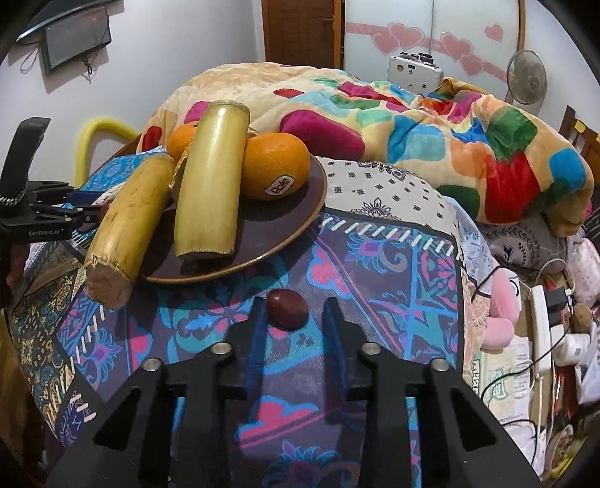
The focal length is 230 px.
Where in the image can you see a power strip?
[541,323]

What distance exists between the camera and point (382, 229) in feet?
0.532

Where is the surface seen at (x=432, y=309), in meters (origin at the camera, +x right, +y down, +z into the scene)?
(0.084, 0.037, 0.119)

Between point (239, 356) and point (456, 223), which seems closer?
point (239, 356)

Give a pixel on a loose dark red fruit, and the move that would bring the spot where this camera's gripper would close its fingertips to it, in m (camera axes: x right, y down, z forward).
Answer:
[287, 310], offset (-0.004, -0.005, -0.012)

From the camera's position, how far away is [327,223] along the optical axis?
6.67 inches

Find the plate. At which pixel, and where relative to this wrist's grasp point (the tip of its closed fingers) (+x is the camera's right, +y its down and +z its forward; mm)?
(300, 222), offset (3, -53, 15)

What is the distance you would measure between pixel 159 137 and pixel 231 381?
716 mm

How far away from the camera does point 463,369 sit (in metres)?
0.094

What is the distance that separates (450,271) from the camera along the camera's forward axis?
135mm

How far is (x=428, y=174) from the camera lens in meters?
0.340

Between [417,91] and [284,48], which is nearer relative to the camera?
[417,91]

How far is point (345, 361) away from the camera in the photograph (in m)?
0.074

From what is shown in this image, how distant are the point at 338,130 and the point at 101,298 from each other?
1.245ft

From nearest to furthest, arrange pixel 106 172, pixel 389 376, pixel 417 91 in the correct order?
pixel 389 376 < pixel 106 172 < pixel 417 91

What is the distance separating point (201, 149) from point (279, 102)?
42.7cm

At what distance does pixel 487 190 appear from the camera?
304mm

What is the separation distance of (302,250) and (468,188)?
1.189ft

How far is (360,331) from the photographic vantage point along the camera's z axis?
90 millimetres

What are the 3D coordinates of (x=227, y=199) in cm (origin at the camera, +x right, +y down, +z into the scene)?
(-3.6, -2.7, 12.1)
